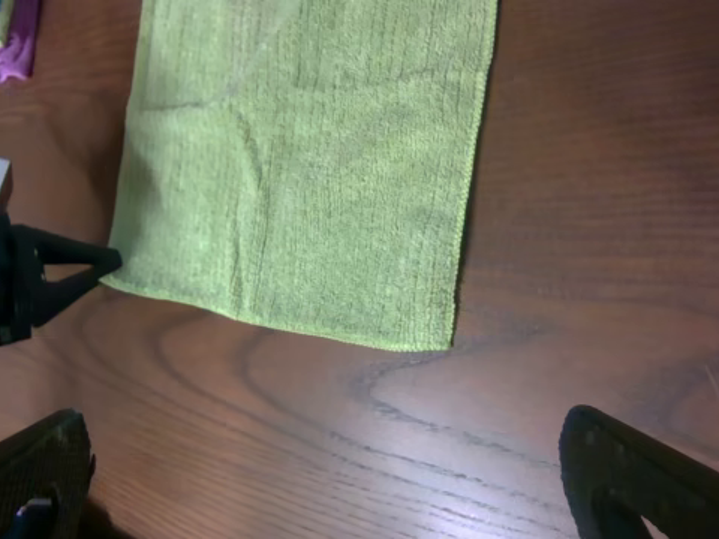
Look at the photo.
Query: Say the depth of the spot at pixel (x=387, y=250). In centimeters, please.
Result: Approximately 27.7 centimeters
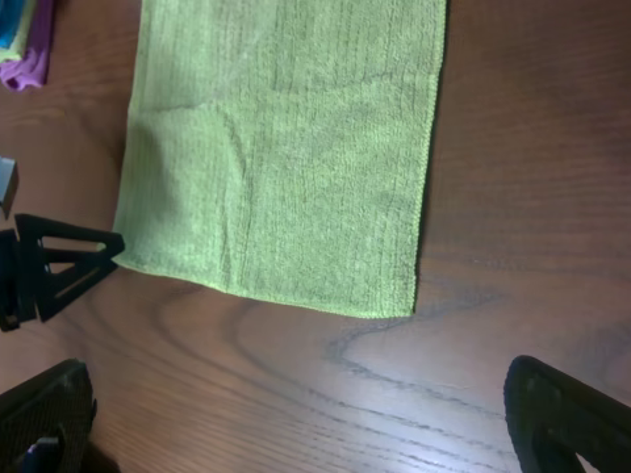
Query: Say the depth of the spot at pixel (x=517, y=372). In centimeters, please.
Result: Approximately 9.4 centimeters
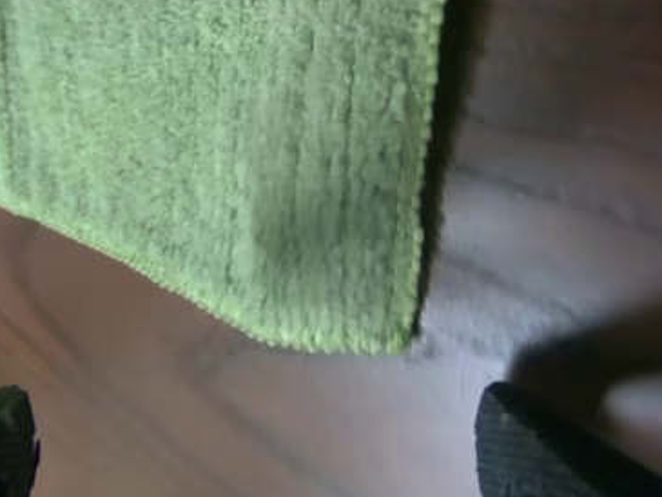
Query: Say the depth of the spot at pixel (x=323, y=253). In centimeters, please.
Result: Approximately 11.5 centimeters
